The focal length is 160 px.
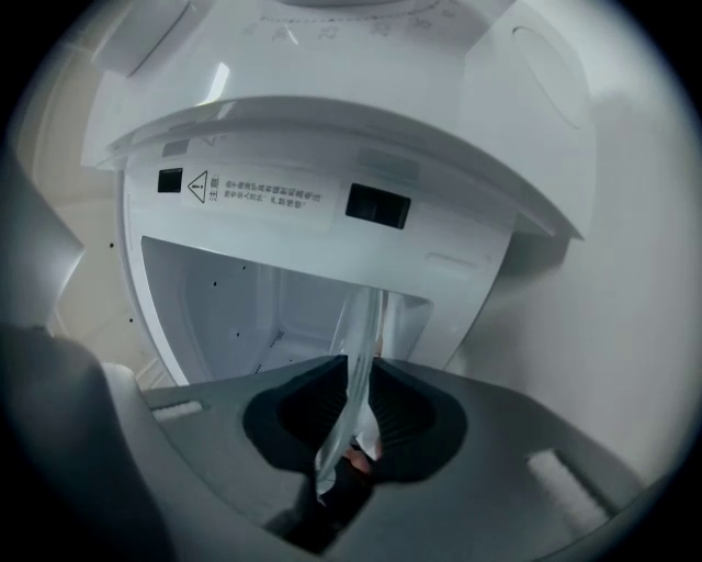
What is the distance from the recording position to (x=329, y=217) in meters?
0.066

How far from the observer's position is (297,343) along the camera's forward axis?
373 mm

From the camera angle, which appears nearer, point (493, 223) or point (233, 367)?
point (493, 223)

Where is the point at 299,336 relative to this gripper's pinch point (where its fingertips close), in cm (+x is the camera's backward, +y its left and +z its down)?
(-28.0, 13.0, 9.5)

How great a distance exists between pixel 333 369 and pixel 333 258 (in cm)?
6.4

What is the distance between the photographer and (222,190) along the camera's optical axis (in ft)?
0.195

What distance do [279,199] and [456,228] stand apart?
79mm

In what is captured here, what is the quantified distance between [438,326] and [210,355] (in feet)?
0.891

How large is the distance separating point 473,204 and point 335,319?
0.365m

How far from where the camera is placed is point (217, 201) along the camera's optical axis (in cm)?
6.1

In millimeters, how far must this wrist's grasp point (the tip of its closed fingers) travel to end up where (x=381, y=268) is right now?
68

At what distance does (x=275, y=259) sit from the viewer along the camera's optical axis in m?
0.072

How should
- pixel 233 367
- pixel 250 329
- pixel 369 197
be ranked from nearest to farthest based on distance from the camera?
pixel 369 197 < pixel 233 367 < pixel 250 329

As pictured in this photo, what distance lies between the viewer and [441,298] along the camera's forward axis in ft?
0.260

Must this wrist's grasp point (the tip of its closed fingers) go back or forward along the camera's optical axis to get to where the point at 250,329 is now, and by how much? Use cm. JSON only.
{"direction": "forward", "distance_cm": 17.2}

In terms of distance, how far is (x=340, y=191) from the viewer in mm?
62

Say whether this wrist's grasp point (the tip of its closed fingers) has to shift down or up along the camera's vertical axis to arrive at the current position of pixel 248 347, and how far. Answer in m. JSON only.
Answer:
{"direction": "down", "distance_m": 0.081}

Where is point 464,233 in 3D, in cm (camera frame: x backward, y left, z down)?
(-6.8, -5.1, -2.0)

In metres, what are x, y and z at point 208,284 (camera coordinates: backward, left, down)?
(-0.177, 0.193, 0.011)

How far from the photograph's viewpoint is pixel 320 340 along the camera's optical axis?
0.393m

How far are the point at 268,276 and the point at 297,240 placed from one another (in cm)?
28.3

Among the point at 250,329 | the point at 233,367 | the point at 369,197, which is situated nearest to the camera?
the point at 369,197

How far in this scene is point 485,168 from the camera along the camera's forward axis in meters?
0.057

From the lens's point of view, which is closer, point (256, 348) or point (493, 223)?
point (493, 223)

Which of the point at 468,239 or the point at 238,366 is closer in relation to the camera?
the point at 468,239

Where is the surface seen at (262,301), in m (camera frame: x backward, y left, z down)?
(-0.311, 0.189, 0.050)

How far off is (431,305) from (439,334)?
0.021 metres
